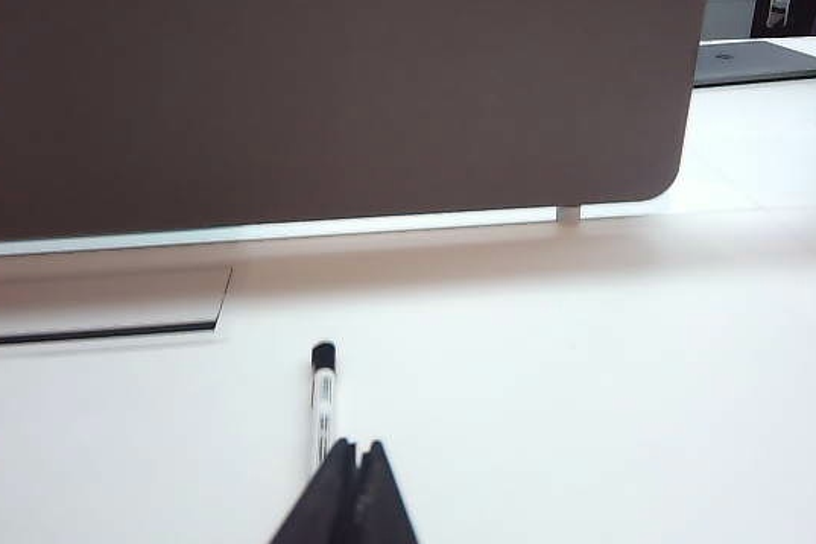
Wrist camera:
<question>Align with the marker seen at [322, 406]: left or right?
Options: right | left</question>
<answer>left</answer>
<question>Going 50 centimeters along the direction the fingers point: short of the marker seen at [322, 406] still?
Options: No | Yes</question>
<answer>No</answer>
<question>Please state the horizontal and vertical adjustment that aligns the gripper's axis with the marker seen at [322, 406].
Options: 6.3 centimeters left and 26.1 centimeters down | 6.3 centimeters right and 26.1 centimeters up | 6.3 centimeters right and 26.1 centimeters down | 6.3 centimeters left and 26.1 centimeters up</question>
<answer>6.3 centimeters left and 26.1 centimeters down</answer>
